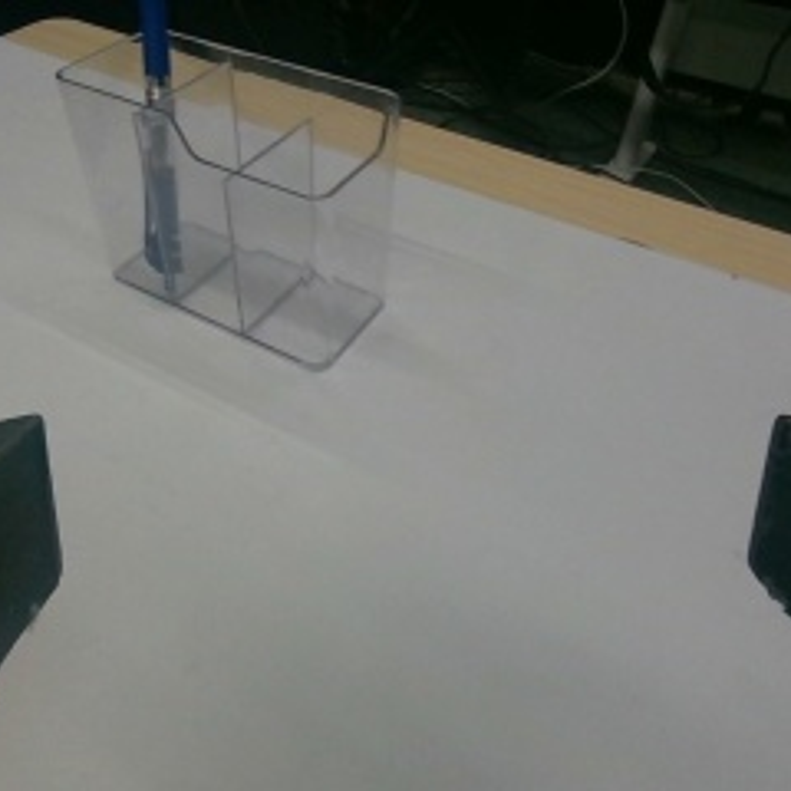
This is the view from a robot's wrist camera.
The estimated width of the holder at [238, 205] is 13.2 cm.
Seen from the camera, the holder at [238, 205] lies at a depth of 26.6 cm.
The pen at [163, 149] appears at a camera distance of 26.8 cm.
